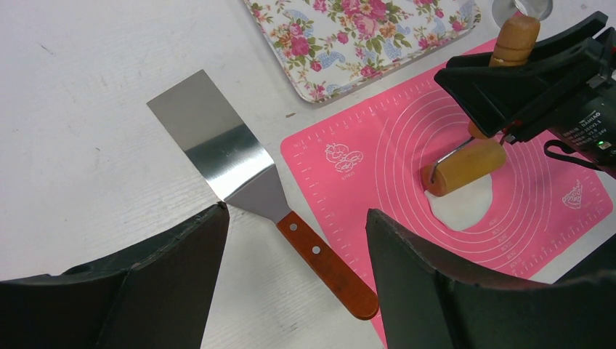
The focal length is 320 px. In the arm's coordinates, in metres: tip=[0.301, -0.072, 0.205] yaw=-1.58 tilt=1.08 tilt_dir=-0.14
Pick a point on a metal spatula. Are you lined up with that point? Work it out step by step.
Metal spatula: pixel (193, 110)
Going straight down, the gripper lands at: (259, 224)
Offset right in the picture ~ -0.075 m
Offset up in the picture ~ 0.120 m
Picture right, in the arm's axes = (cos(yaw), sin(yaw)) = (cos(-1.58), sin(-1.58)) = (-0.009, -1.000)
Picture up, in the arm's axes = (-sin(yaw), cos(yaw)) = (1.000, -0.009)
Move = offset right * picture right + offset up * picture up = -0.075 * (-0.009, -1.000) + 0.120 * (1.000, -0.009) = (0.121, 0.074) m
Goal = tip + move = (0.301, -0.072) + (0.121, 0.074) = (0.422, 0.002) m
Length of the move = sqrt(0.121**2 + 0.074**2) = 0.142 m
Lined up (within 0.02 m)? 0.142 >= 0.02, so no
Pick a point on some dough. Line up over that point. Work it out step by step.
Dough: pixel (460, 207)
Going straight down, the gripper lands at: (259, 224)
Offset right in the picture ~ 0.248 m
Offset up in the picture ~ 0.023 m
Picture right, in the arm's axes = (cos(yaw), sin(yaw)) = (cos(-1.58), sin(-1.58)) = (-0.009, -1.000)
Picture up, in the arm's axes = (-sin(yaw), cos(yaw)) = (1.000, -0.009)
Move = offset right * picture right + offset up * picture up = 0.248 * (-0.009, -1.000) + 0.023 * (1.000, -0.009) = (0.021, -0.248) m
Goal = tip + move = (0.301, -0.072) + (0.021, -0.248) = (0.322, -0.320) m
Length of the move = sqrt(0.021**2 + (-0.248)**2) = 0.249 m
Lined up before the move (within 0.02 m)? 0.249 >= 0.02, so no
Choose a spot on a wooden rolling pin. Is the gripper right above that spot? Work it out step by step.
Wooden rolling pin: pixel (480, 158)
Going straight down, the gripper lands at: (259, 224)
Offset right in the picture ~ 0.245 m
Offset up in the picture ~ 0.076 m
Picture right, in the arm's axes = (cos(yaw), sin(yaw)) = (cos(-1.58), sin(-1.58)) = (-0.009, -1.000)
Picture up, in the arm's axes = (-sin(yaw), cos(yaw)) = (1.000, -0.009)
Move = offset right * picture right + offset up * picture up = 0.245 * (-0.009, -1.000) + 0.076 * (1.000, -0.009) = (0.074, -0.246) m
Goal = tip + move = (0.301, -0.072) + (0.074, -0.246) = (0.375, -0.318) m
Length of the move = sqrt(0.074**2 + (-0.246)**2) = 0.257 m
Lined up (within 0.02 m)? 0.257 >= 0.02, so no
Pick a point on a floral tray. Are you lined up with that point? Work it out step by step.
Floral tray: pixel (341, 40)
Going straight down, the gripper lands at: (259, 224)
Offset right in the picture ~ 0.092 m
Offset up in the picture ~ 0.226 m
Picture right, in the arm's axes = (cos(yaw), sin(yaw)) = (cos(-1.58), sin(-1.58)) = (-0.009, -1.000)
Picture up, in the arm's axes = (-sin(yaw), cos(yaw)) = (1.000, -0.009)
Move = offset right * picture right + offset up * picture up = 0.092 * (-0.009, -1.000) + 0.226 * (1.000, -0.009) = (0.225, -0.094) m
Goal = tip + move = (0.301, -0.072) + (0.225, -0.094) = (0.526, -0.166) m
Length of the move = sqrt(0.225**2 + (-0.094)**2) = 0.244 m
Lined up (within 0.02 m)? 0.244 >= 0.02, so no
